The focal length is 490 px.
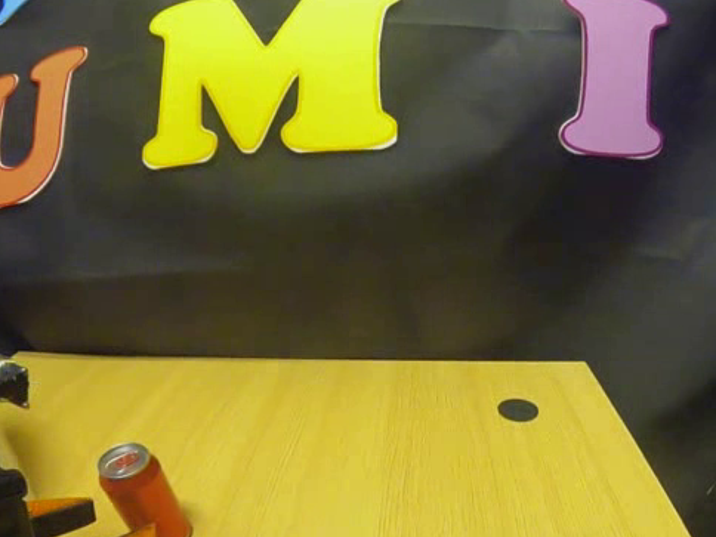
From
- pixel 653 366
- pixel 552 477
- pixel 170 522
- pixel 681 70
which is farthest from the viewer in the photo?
pixel 653 366

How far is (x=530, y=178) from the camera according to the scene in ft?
1.986

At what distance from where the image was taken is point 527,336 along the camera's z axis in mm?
692

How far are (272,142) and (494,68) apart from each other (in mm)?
309

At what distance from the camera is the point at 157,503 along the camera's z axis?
0.340m

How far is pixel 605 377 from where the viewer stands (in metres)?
0.696

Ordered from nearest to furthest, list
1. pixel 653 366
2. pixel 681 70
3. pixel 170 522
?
pixel 170 522 → pixel 681 70 → pixel 653 366

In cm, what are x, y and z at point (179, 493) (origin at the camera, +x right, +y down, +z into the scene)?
(-20.7, 26.0, 43.5)

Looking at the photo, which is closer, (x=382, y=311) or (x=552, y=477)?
(x=552, y=477)

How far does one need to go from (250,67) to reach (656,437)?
0.989 metres

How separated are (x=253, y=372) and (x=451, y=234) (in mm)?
377

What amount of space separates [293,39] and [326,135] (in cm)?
17.1

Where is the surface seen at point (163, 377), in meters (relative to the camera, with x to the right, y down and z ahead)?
(-0.317, 0.179, 0.694)

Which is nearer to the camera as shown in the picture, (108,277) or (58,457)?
(58,457)

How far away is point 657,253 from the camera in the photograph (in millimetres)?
615

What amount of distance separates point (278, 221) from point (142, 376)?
0.359m

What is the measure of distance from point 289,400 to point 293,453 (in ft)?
0.408

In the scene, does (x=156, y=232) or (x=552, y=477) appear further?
(x=156, y=232)

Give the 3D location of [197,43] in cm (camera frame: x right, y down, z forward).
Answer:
(-24.4, -37.8, 58.8)

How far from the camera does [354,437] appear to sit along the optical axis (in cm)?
53.7

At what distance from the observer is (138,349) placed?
75.1 cm

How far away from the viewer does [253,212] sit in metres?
0.650

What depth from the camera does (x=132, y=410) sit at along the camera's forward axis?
0.603m
